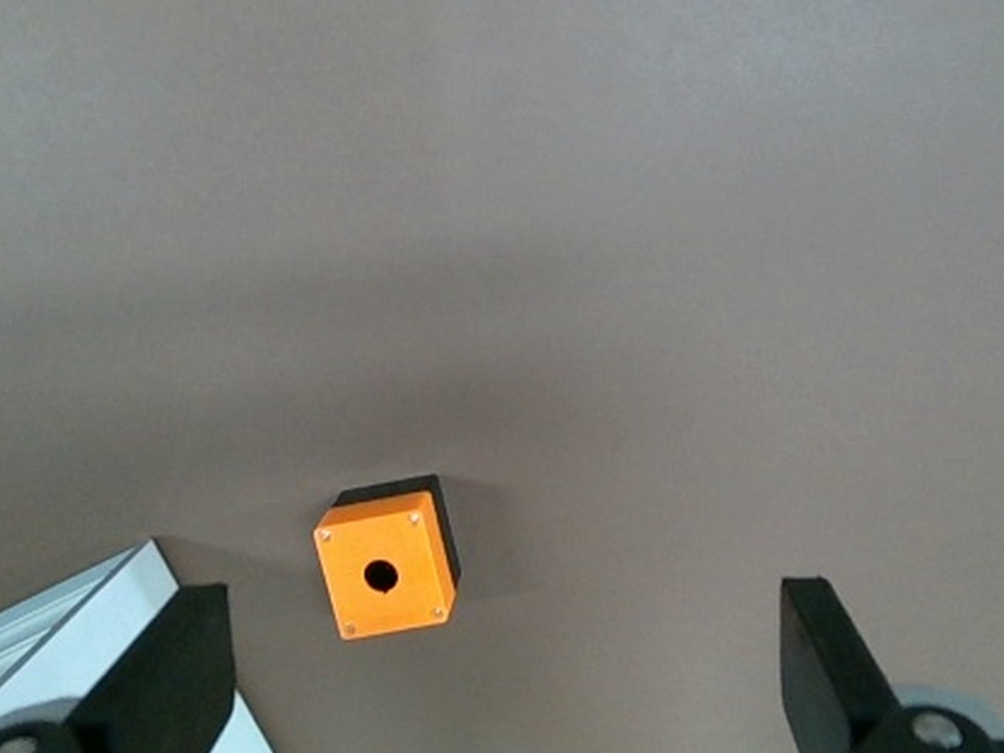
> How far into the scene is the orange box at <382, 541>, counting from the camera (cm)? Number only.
59.7
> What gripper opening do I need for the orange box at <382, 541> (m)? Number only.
0.083
